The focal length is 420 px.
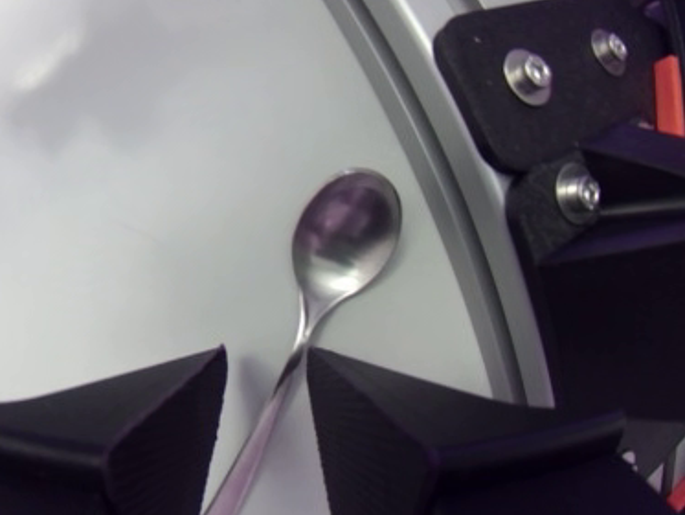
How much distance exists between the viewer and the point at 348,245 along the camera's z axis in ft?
0.374

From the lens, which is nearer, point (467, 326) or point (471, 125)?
point (471, 125)

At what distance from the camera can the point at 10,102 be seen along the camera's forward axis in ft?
0.334

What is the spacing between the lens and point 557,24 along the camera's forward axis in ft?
0.299

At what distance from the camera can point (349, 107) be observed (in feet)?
0.415

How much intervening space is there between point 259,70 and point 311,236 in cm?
5.6

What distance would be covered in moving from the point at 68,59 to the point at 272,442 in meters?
0.146

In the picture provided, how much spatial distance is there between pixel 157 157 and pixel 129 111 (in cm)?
1.9

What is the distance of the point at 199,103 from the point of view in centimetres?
11.7

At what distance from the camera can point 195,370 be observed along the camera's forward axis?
2.99 inches

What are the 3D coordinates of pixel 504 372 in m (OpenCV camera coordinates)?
(0.054, 0.037, 0.126)

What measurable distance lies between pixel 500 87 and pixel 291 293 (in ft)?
0.268

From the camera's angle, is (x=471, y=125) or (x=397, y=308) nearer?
(x=471, y=125)

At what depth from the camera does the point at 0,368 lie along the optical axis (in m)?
0.103

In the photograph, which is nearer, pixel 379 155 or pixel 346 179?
pixel 346 179

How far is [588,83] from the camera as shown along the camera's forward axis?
0.304 feet

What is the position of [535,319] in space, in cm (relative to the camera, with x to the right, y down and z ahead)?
(4.9, 1.5, 9.7)

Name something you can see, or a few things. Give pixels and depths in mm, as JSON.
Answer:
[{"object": "aluminium rail", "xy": [434, 190], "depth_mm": 124}, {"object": "metal spoon", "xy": [338, 243], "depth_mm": 114}]
